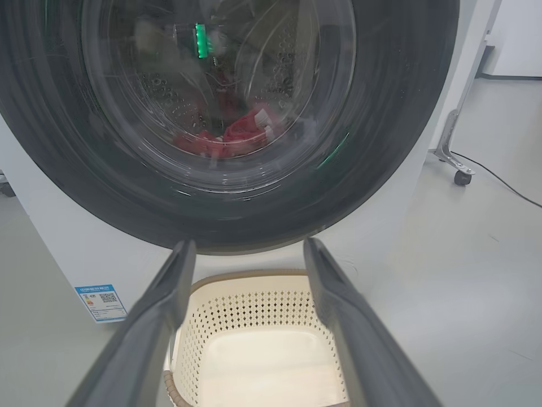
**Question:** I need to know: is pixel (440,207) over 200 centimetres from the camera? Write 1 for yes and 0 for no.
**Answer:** 0

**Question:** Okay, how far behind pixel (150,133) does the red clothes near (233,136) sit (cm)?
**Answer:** 8.1 centimetres.

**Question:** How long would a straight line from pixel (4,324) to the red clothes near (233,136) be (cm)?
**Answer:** 62.2 centimetres.

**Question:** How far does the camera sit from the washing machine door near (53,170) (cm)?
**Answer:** 28.9 centimetres.

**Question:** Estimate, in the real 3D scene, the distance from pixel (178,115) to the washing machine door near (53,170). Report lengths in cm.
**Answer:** 18.2 centimetres.

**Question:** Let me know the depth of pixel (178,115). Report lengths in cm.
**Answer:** 40.0 centimetres.

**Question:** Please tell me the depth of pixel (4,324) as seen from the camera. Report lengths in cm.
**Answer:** 50.2 centimetres.

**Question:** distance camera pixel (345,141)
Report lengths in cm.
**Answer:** 35.1 centimetres.

